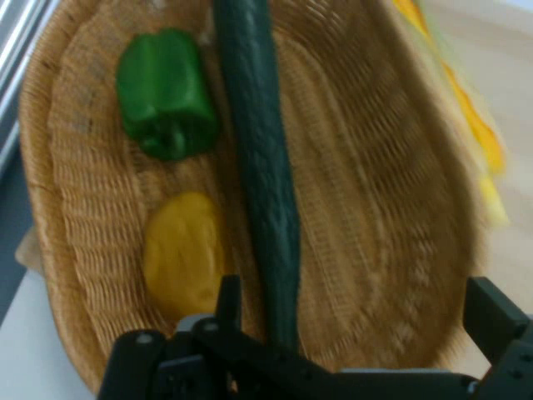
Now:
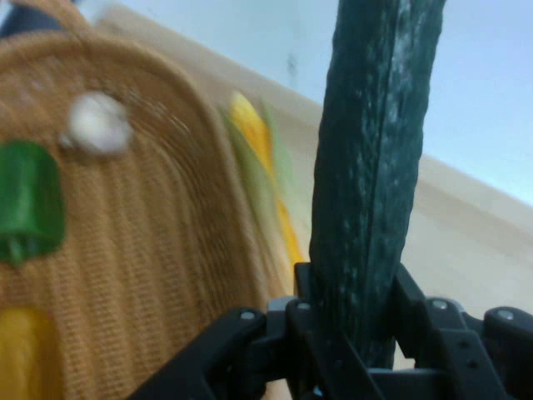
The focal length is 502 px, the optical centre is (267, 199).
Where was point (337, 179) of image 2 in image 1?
out of view
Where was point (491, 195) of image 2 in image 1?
out of view
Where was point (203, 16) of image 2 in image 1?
out of view
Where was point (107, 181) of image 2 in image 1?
hidden
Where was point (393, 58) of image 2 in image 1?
out of view
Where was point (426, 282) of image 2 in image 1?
out of view
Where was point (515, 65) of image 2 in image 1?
out of view
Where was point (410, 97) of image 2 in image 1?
out of view
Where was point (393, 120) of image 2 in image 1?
out of view
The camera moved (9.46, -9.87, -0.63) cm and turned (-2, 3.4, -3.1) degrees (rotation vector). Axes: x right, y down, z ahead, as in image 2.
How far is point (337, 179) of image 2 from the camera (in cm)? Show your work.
Match in image 1: out of view, so can't triangulate
Depth by eye ≈ 14.4 cm
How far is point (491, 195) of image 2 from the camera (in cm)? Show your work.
Match in image 1: out of view, so can't triangulate
Depth by eye ≈ 38.2 cm
